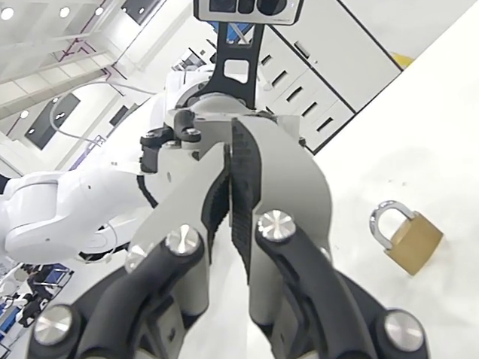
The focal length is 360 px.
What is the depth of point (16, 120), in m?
5.511
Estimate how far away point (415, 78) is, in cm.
51.4
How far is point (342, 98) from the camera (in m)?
2.197
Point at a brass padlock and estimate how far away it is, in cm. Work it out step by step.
Location: (418, 238)
Edges: (385, 253), (419, 213)
Size in the image = sqrt((419 - 385)^2 + (253 - 213)^2) = 52 px
True size: about 4.2 cm
Depth = focal length * true size / size in the image = 360 * 4.2 / 52 = 29.1 cm
